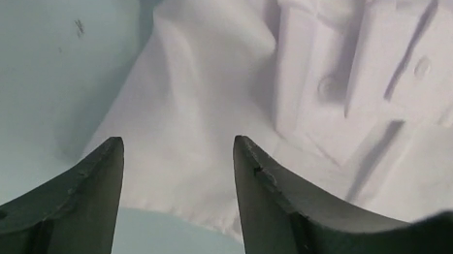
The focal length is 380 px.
If you counted objects on each side of the photo's vertical midline, which side's count, left or right, would include the white cloth @ column 319, row 32?

right

Which direction, right or left, do you sweep the sleeve @ column 421, row 61 to get it closer to the gripper, as the camera sees it?

left

To drag the sleeve @ column 421, row 61 away from the centre of the photo, which way should it be pulled, right or left?

right

